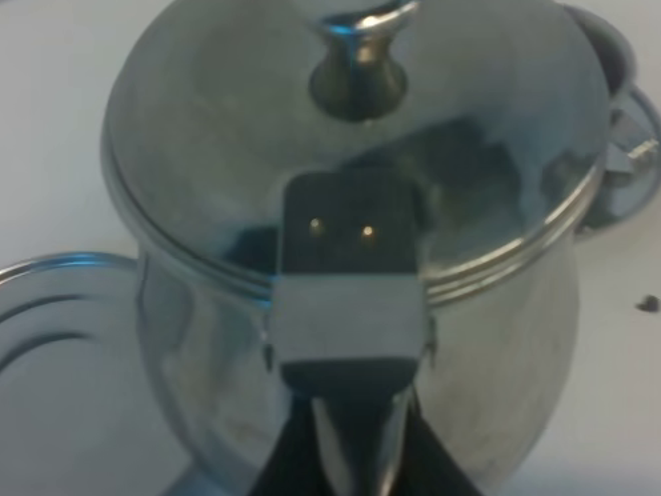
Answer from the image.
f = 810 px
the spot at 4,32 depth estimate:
36.5 cm
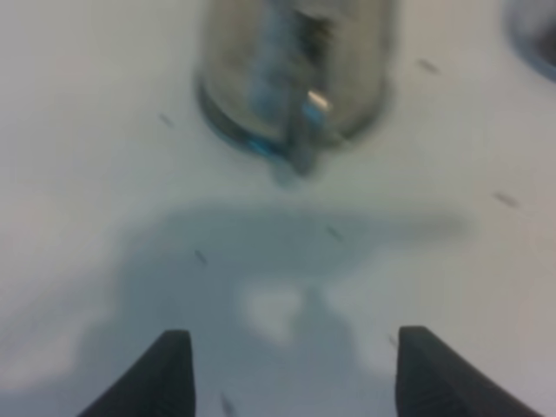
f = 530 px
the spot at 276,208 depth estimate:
25.0 cm
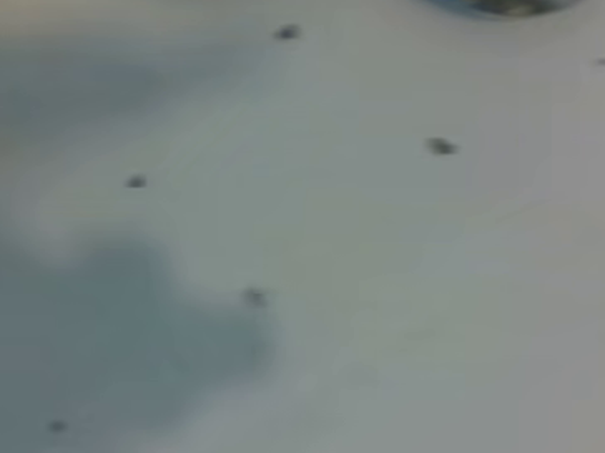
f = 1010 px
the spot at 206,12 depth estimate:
37.7 cm
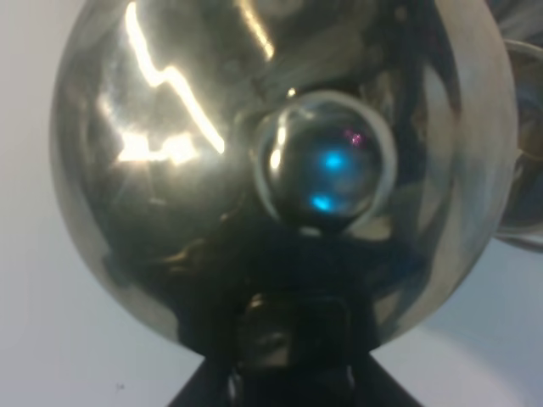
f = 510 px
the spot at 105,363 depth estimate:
26.5 cm
